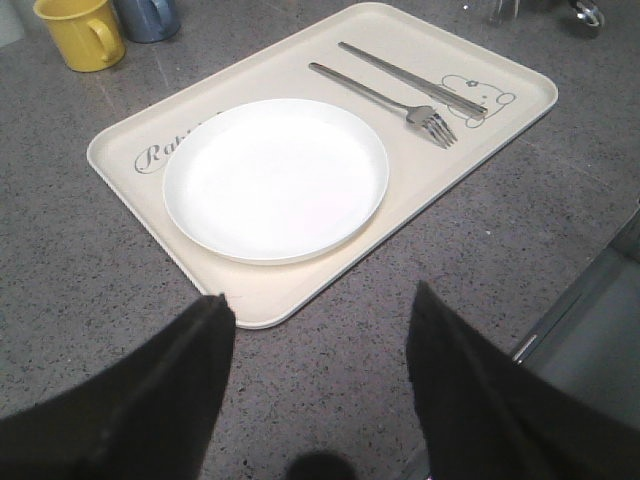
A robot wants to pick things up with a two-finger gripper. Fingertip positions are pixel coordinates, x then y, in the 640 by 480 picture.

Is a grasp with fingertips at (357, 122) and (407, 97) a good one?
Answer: No

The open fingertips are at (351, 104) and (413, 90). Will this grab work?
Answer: No

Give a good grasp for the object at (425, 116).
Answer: [[394, 134], [447, 110]]

